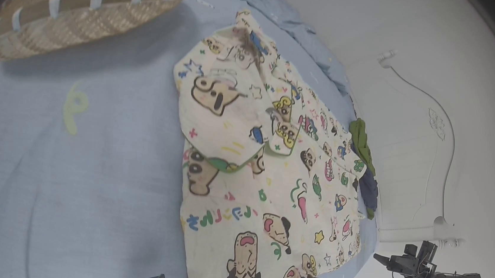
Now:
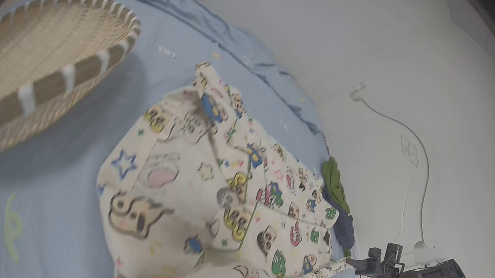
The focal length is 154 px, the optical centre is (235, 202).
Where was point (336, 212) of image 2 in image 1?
[364, 166]
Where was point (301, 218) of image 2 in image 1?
[333, 159]
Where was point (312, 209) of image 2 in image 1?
[342, 156]
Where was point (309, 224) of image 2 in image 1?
[340, 167]
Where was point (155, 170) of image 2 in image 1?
[219, 78]
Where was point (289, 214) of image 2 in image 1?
[324, 150]
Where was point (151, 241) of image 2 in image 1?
[224, 119]
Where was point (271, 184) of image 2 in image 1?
[308, 119]
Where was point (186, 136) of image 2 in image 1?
[237, 63]
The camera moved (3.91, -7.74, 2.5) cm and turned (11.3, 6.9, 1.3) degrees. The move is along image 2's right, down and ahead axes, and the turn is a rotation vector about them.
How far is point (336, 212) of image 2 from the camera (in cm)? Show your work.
Match in image 1: (364, 166)
Lens distortion: too large to triangulate
Estimated depth: about 46.7 cm
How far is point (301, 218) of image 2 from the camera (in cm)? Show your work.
Match in image 1: (333, 159)
Lens distortion: too large to triangulate
Estimated depth: about 34.4 cm
